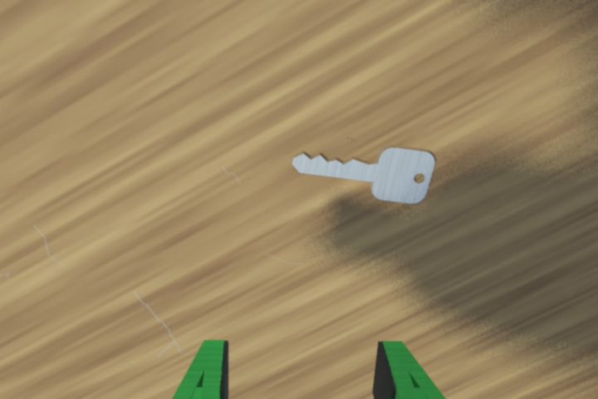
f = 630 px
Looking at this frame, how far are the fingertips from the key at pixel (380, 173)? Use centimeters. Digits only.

10.4

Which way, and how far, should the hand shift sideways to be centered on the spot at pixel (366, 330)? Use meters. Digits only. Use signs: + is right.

+0.033

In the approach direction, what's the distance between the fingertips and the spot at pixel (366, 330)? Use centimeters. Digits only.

10.2

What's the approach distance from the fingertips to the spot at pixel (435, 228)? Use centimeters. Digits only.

10.3

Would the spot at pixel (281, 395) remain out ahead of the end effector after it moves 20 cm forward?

No

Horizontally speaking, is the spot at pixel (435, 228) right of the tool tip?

Yes

